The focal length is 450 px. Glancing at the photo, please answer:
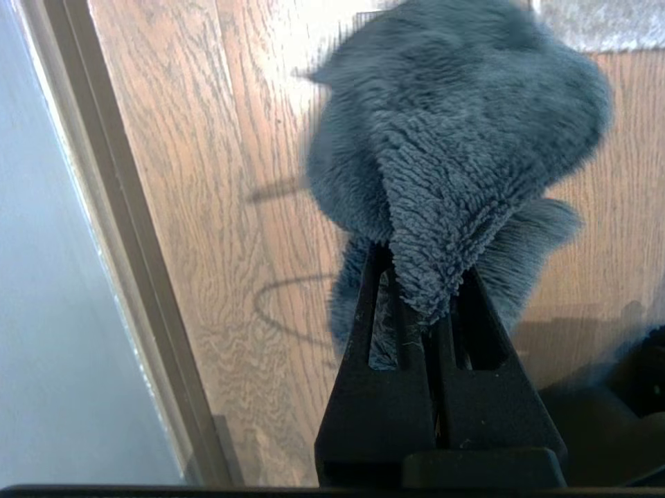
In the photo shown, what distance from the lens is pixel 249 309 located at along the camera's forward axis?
1.827 feet

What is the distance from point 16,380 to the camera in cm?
34.8

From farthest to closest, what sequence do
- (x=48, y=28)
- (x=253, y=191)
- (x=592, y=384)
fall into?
(x=592, y=384)
(x=253, y=191)
(x=48, y=28)

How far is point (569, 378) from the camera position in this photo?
1.804 ft

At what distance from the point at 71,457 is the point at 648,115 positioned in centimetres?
61.1

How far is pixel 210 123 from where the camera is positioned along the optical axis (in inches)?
18.50

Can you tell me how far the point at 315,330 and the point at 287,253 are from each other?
0.352 ft

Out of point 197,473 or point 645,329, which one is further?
point 197,473

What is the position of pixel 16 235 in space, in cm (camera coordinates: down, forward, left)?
(-1.0, 35.8, 23.3)

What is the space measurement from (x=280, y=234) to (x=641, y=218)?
0.395 meters

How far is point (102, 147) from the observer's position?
1.476 ft

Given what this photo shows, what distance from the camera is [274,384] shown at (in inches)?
23.62

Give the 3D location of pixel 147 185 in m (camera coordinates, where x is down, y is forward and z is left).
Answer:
(-0.067, 0.504, 0.196)

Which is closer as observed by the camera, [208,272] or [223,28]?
[223,28]

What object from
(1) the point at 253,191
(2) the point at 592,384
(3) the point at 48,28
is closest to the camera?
(3) the point at 48,28

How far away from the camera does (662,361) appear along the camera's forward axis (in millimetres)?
460

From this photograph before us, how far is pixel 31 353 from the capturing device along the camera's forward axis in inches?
14.29

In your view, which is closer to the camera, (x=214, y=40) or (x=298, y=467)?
(x=214, y=40)

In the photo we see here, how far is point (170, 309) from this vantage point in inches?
21.56

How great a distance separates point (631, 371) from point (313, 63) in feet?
1.715

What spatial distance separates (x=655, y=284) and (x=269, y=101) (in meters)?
0.472

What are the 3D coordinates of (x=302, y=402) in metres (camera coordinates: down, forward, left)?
(0.205, 0.608, 0.040)

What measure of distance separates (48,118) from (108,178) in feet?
0.233
